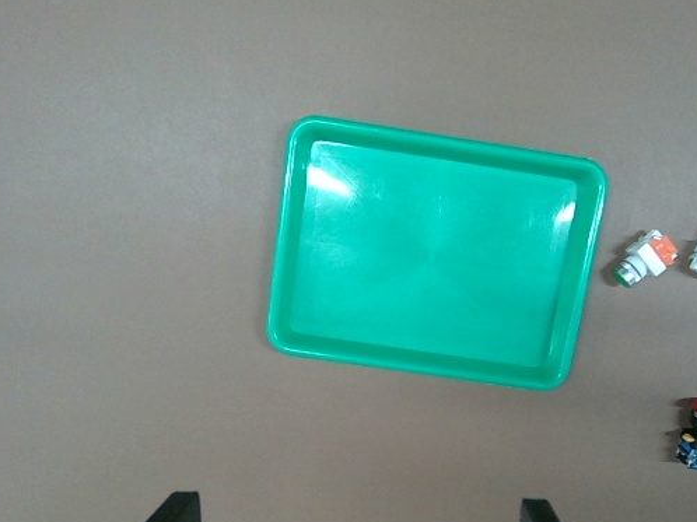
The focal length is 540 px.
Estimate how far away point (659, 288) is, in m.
0.61
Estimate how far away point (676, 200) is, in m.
0.60
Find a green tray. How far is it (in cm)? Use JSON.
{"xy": [435, 255], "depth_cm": 60.2}
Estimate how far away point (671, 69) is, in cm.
57.0
